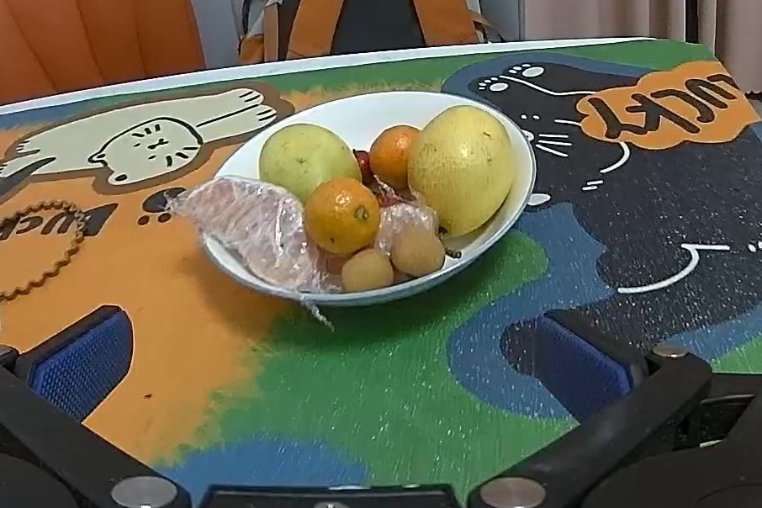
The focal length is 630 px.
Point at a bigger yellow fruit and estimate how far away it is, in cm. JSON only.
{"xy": [463, 150], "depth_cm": 33.9}
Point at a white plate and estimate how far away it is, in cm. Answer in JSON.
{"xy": [356, 117], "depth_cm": 45.8}
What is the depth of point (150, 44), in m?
1.190
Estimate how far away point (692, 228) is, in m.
0.327
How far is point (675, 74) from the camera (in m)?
0.469
